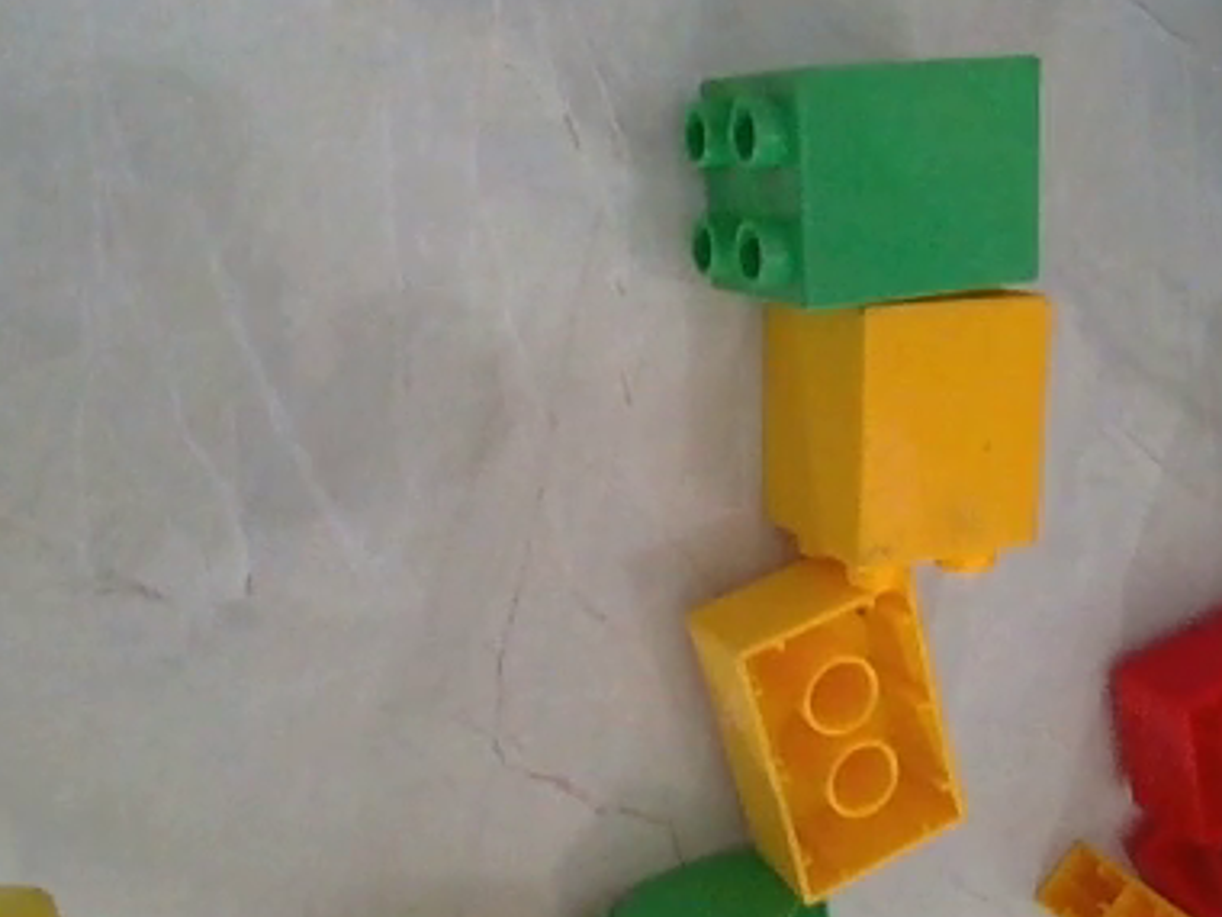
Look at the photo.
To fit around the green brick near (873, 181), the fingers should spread 3.1 cm.
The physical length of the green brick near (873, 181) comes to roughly 4.7 cm.
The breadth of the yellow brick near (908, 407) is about 4.3 cm.
